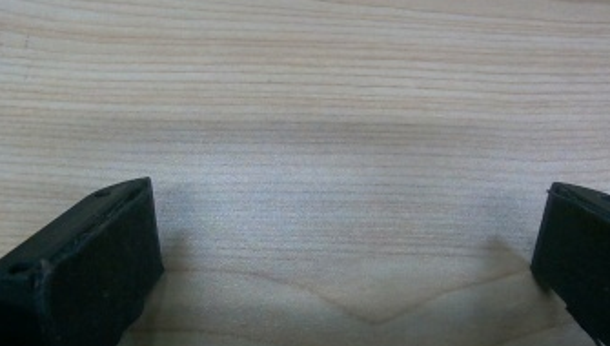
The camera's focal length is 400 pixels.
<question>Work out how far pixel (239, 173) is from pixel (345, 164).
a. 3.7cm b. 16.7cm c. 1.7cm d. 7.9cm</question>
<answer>a. 3.7cm</answer>
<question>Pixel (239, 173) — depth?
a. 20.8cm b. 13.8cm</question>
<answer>b. 13.8cm</answer>
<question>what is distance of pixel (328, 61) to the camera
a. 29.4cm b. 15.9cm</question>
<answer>b. 15.9cm</answer>
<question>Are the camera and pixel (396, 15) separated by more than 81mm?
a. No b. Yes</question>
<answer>b. Yes</answer>
